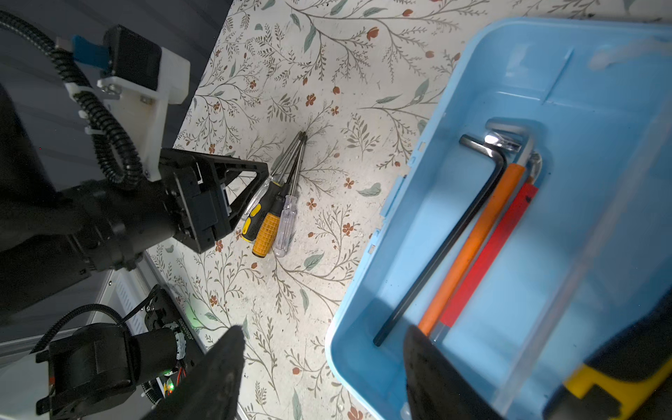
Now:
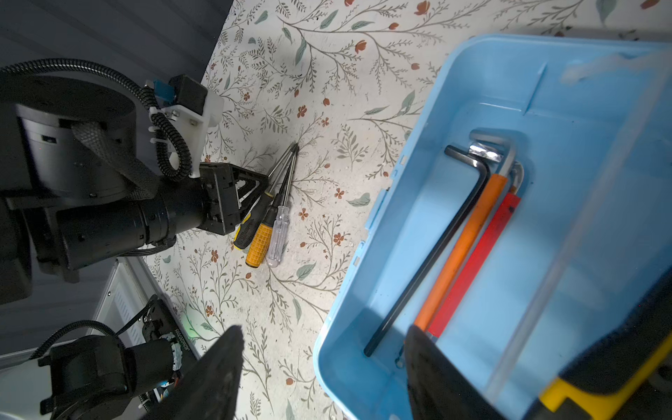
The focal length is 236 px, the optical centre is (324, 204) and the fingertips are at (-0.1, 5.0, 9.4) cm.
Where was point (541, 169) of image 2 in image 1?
[560, 159]
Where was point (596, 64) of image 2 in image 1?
[627, 48]
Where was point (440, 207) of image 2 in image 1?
[454, 197]
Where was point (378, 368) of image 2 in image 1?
[388, 358]
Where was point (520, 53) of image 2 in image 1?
[545, 38]
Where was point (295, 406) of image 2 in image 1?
[301, 395]
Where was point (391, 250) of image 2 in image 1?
[402, 241]
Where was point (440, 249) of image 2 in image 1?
[453, 240]
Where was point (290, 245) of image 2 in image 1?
[297, 235]
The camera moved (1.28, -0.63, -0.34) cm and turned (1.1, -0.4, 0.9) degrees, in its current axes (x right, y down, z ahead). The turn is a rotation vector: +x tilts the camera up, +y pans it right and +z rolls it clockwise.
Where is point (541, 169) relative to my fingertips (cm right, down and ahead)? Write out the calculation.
Same point in image 1: (560, 159)
Lens distortion: small
With the camera's turn undone = (560, 159) rotated by (-1.1, 0.4, -0.9) degrees = (562, 160)
Parallax in x = 562 - 541 = 21 px
Pixels from centre = 562 - 324 = 238 px
Depth = (focal length * move right - pixels from centre * move ahead) / parallax = (236 * 1.28 - 238 * (-0.34)) / 21 = (302.08 - (-80.92)) / 21 = 383 / 21 = 18.2 cm
Right of the camera ~ 16.9 cm
Down from the camera ~ -2.6 cm
Offset = (right, down, depth) - fingertips = (16.9, -2.6, 18.2) - (-0.1, 5.0, 9.4) = (17.0, -7.6, 8.8) cm
If I closed now, would that point be between the fingertips? no
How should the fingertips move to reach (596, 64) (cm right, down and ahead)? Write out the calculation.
Same point in image 1: (627, 48)
Lens distortion: small
With the camera's turn undone = (627, 48) rotated by (-1.1, 0.4, -0.9) degrees = (625, 48)
Parallax in x = 625 - 596 = 29 px
Pixels from centre = 625 - 324 = 301 px
Depth = (focal length * move right - pixels from centre * move ahead) / parallax = (236 * 1.28 - 301 * (-0.34)) / 29 = (302.08 - (-102.34)) / 29 = 404.42 / 29 = 13.9 cm
Right of the camera ~ 16.1 cm
Down from the camera ~ -7.7 cm
Offset = (right, down, depth) - fingertips = (16.1, -7.7, 13.9) - (-0.1, 5.0, 9.4) = (16.2, -12.7, 4.5) cm
If I closed now, would that point be between the fingertips? no
